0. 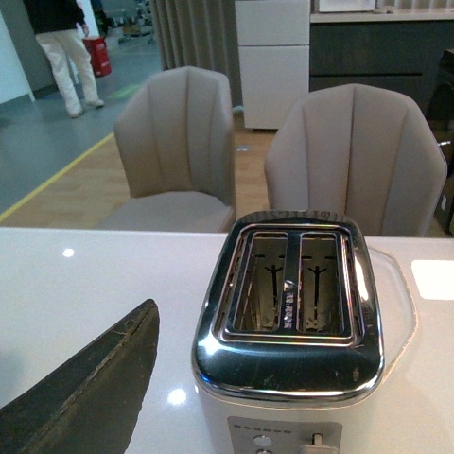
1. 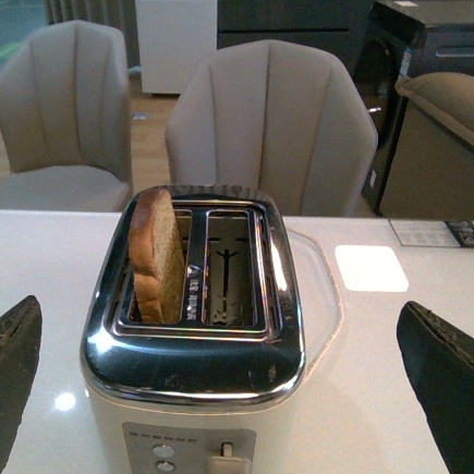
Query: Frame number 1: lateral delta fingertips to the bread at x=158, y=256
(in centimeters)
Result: Left by 2.8 cm
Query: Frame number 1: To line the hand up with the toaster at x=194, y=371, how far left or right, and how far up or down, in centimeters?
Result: Left by 0.1 cm and down by 14.6 cm
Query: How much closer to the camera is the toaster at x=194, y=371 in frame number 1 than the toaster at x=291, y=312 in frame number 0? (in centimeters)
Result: 5.3 cm
